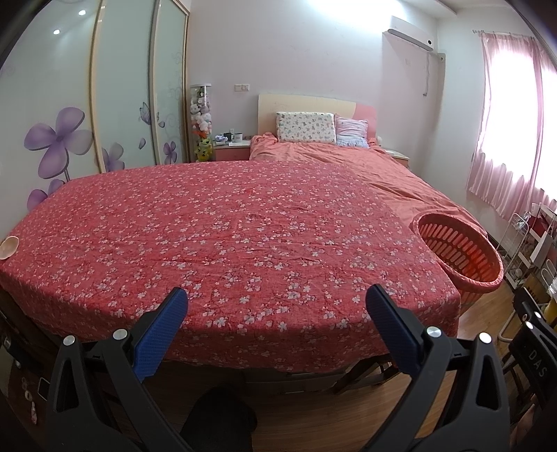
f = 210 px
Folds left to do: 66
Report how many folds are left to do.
66 folds
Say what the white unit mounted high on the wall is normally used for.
cooling the room
Estimate how far from the lens the flowered red cloth at x=226, y=236 is. Roughly is fine.
It's 0.32 m away.
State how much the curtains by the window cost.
can't tell from the photo
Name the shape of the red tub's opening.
round
Estimate how far from the lens the spot at pixel x=218, y=233 is. Roughly is fine.
Depth: 0.33 m.
